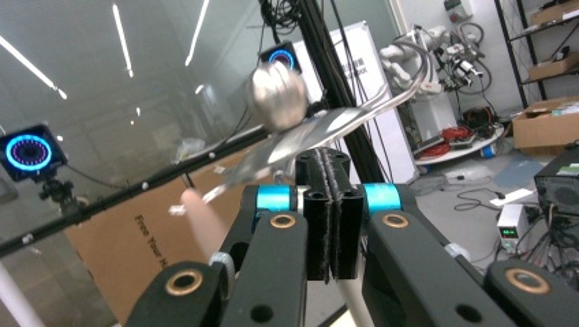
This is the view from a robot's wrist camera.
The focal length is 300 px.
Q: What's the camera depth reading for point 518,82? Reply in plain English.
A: 2.57 m from the camera.
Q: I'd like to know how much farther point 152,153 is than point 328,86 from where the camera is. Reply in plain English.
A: About 1.11 m further away.
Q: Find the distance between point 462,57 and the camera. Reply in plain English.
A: It's 2.63 m away.
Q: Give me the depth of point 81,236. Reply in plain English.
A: Around 1.51 m.
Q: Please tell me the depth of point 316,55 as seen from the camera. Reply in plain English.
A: Somewhere near 1.24 m.
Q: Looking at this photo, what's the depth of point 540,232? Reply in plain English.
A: 1.36 m, roughly.
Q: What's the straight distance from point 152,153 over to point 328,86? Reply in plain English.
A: I'd say 1.70 m.
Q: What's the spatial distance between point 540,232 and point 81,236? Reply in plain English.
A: Roughly 2.23 m in a straight line.
